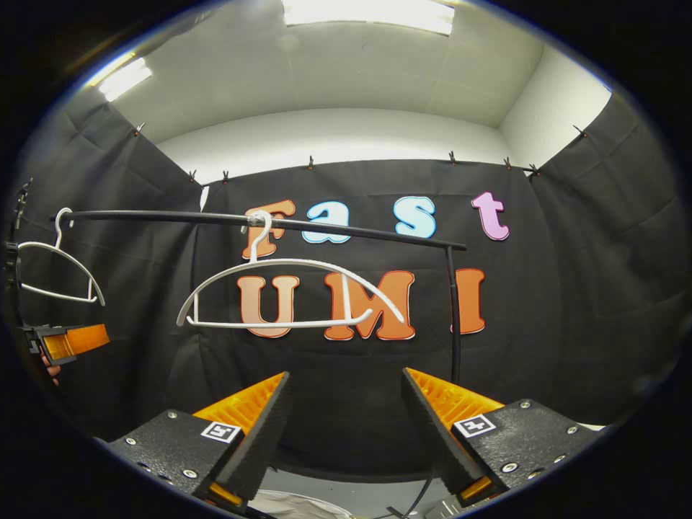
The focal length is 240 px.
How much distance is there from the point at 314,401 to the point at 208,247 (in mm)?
1003

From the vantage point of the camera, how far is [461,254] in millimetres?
844

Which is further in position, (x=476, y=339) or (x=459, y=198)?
(x=459, y=198)

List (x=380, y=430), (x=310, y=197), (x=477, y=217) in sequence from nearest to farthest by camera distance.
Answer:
(x=380, y=430), (x=477, y=217), (x=310, y=197)

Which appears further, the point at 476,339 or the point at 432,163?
the point at 432,163

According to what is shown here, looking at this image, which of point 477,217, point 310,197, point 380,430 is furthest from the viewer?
point 310,197

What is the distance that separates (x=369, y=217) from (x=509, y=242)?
645mm

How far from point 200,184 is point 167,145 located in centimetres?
192.5

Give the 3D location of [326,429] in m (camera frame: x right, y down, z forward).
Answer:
(-0.071, 0.774, 0.679)

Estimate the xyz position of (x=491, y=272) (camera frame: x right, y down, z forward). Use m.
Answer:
(0.591, 0.057, 0.795)

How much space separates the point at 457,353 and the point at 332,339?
53.8cm

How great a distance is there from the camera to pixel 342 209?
1.022 metres

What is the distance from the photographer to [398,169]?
1041 millimetres

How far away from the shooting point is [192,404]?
2.254ft

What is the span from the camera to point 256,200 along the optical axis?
1.139m

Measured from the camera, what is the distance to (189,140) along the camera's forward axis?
1935 mm

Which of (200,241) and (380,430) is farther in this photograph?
(200,241)

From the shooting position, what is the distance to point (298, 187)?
1116mm

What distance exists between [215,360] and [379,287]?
890mm

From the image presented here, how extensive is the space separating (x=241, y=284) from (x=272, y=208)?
45.4cm

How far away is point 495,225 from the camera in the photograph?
85.3 centimetres

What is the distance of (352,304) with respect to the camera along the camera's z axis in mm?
858

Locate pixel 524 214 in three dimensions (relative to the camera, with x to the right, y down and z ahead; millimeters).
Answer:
(857, -251, 840)
